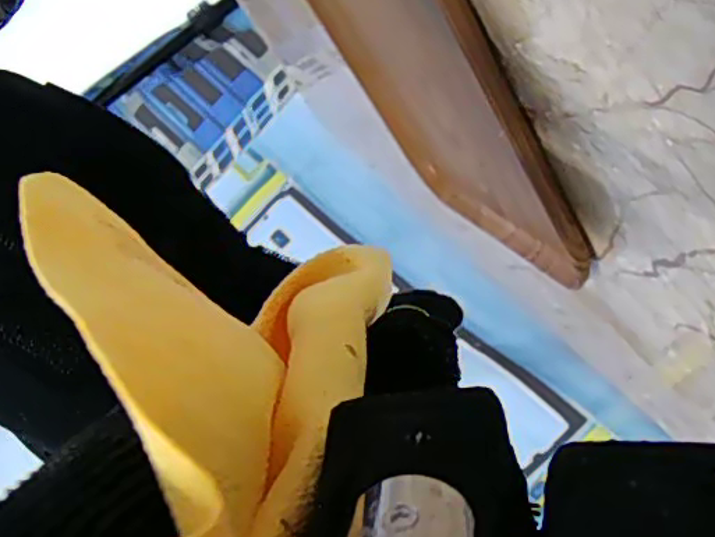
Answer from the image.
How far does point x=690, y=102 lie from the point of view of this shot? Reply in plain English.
Point x=690, y=102 sits about 22.7 centimeters away.
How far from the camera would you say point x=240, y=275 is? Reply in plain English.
Around 24.1 centimeters.
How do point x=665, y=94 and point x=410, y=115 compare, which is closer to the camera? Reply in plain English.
Going with point x=665, y=94.
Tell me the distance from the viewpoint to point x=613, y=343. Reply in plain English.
About 47.3 centimeters from the camera.
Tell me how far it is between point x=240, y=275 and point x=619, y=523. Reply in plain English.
Around 18.8 centimeters, point to point.
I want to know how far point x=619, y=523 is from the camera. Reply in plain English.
I'd estimate 6.3 centimeters.
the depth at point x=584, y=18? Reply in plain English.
About 25.2 centimeters.
